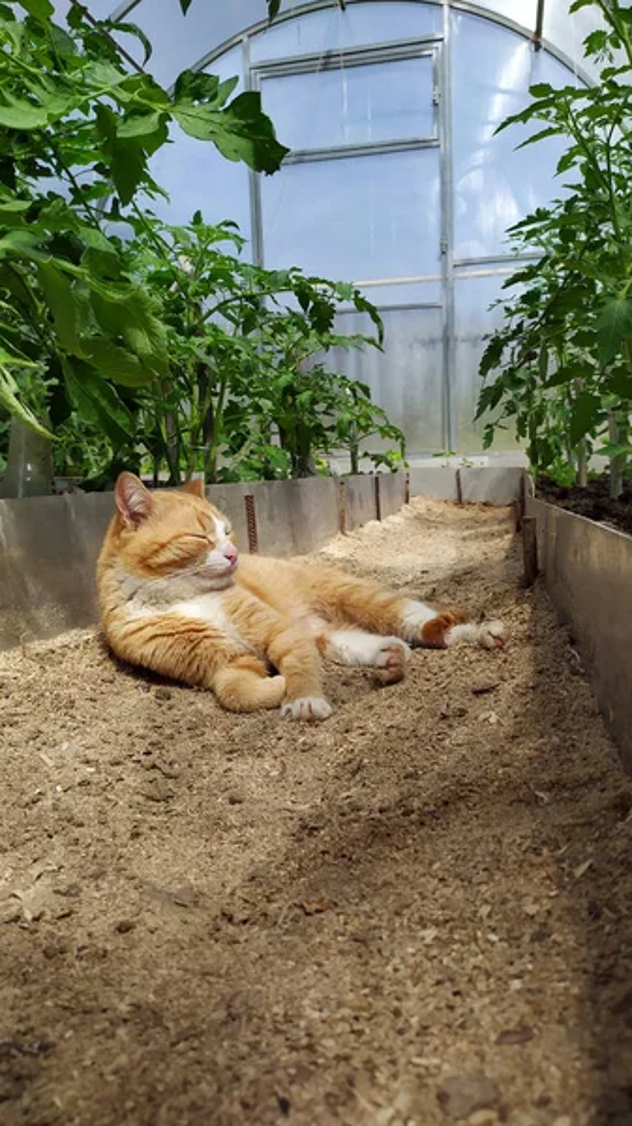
Is the gap between the camera and the sleeping cat @ (248, 608) smaller than 2 metres? yes
Find the distance between the metal support bar @ (359, 151) and the camera. 4.55 metres
How far is the green leaf @ (235, 130) from me, looking through this camera? 1.04 metres
Let me know the depth of the spot at (141, 8). 3.86 metres
How far is the spot at (77, 860) from where the picture was taken? 0.93 metres
Depth of the spot at (145, 650) from the viewer? 1.32 metres
Report the depth value at the spot at (481, 488). 4.02 metres
